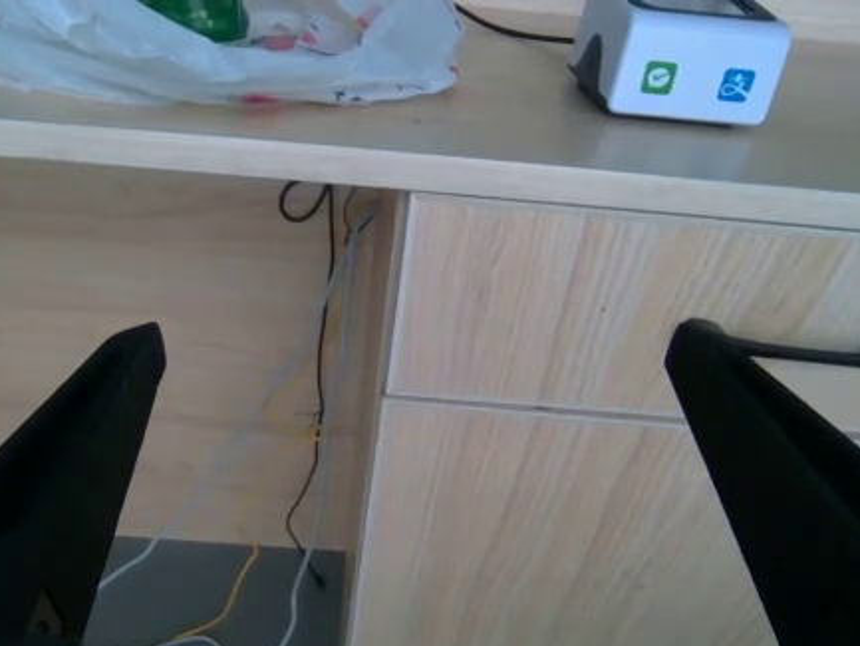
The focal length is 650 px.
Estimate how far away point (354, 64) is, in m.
0.323
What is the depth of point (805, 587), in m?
0.087
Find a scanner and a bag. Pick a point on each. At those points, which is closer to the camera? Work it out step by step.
Scanner: at (678, 56), depth ≈ 35.7 cm
Bag: at (235, 56), depth ≈ 30.4 cm
Compare the depths: 30.4 < 35.7
Closer: bag
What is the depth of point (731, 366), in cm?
11.2
